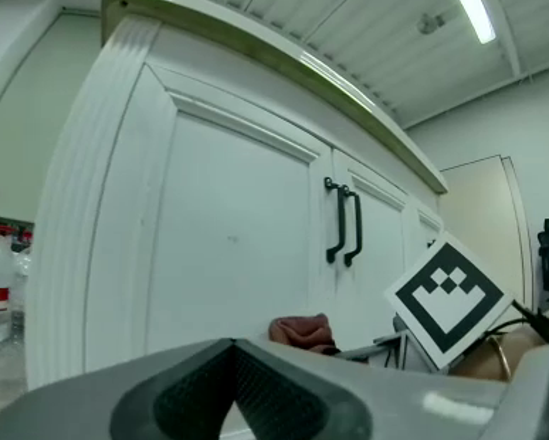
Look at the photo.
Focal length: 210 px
camera depth of the spot at (382,185) (m) = 0.432
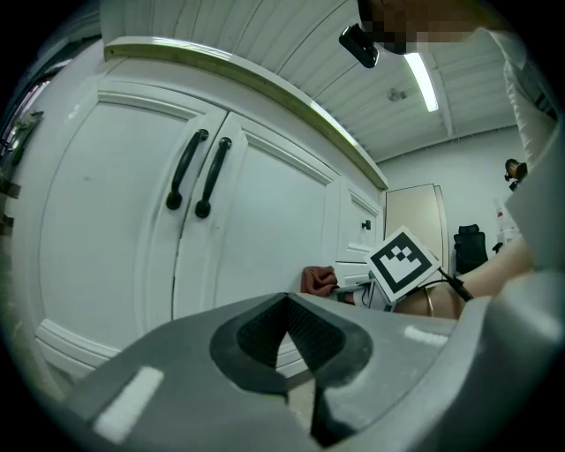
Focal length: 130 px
camera depth of the spot at (350,189) (m) = 0.347
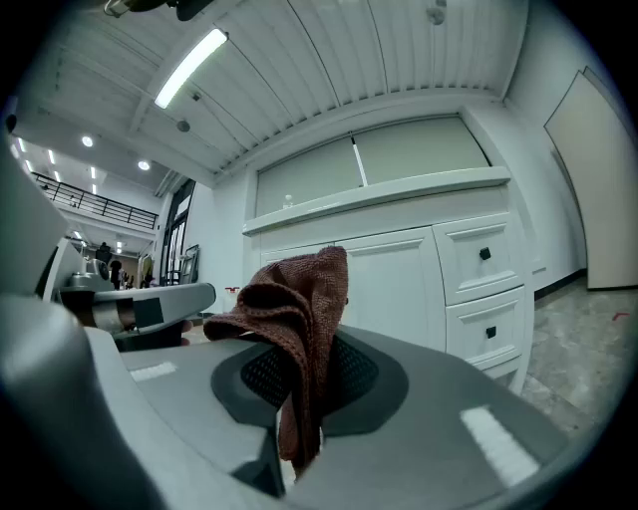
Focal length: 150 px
camera depth of the spot at (301,145) (m) = 2.150
